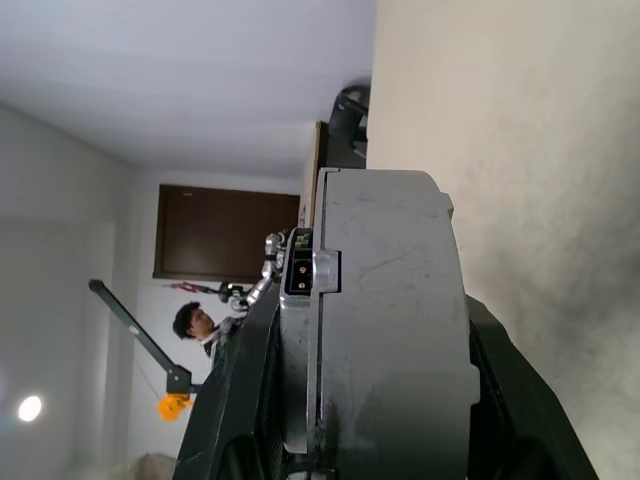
What's farther from the viewpoint: the small connector at <298, 271> or the point at <597, 147>?
The point at <597, 147>
Is the point at <416, 439> or the point at <390, 186> the nearer one?
The point at <416, 439>
camera to the flat grey lid at <395, 330> distance pls
No need to be exact.
66 millimetres
Okay, the point at <407, 203> versus the point at <327, 376>: which one's closer to the camera?
The point at <327, 376>
Is the camera more than 110 millimetres away from the point at <297, 370>?
Nope
Is the point at <430, 455> more distant from the camera than 100 millimetres?
Nope
The small connector at <298, 271> from the point at <407, 203>, distance? No need to be exact.
27 millimetres
